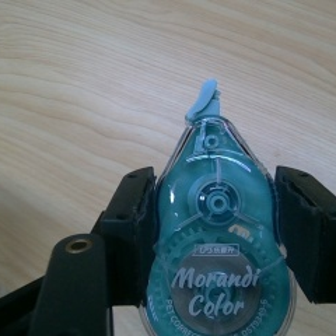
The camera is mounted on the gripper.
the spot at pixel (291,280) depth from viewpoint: 8.0 cm
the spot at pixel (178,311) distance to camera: 7.8 cm
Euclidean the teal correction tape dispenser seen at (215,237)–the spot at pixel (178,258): 1.1 cm
